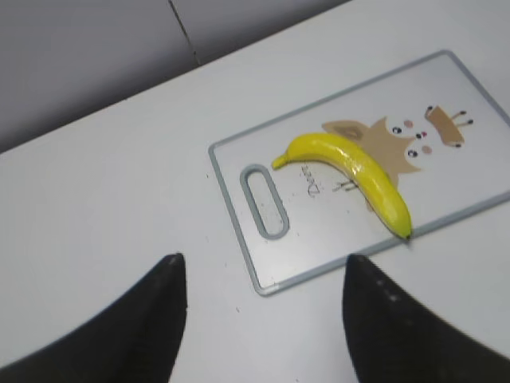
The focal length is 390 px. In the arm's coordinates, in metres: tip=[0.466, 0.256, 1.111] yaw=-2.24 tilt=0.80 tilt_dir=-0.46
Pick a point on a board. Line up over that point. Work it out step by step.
Board: at (263, 275)
Where the gripper would land: (323, 331)
Gap right in the picture ≈ -0.062 m
Gap up in the picture ≈ 0.058 m
Picture right, in the arm's axes = (cos(yaw), sin(yaw)) = (cos(-2.24), sin(-2.24)) = (-0.620, -0.784)
Picture up, in the arm's axes = (-sin(yaw), cos(yaw)) = (0.784, -0.620)
Move = gap right × picture right + gap up × picture up = -0.062 × (-0.620, -0.784) + 0.058 × (0.784, -0.620) = (0.084, 0.013) m
New position = tip + move = (0.466, 0.256) + (0.084, 0.013) = (0.550, 0.269) m
Length of the move = √(0.084² + 0.013²) = 0.085 m
Lined up already (within 0.02 m)? 0.085 ≥ 0.02, so no
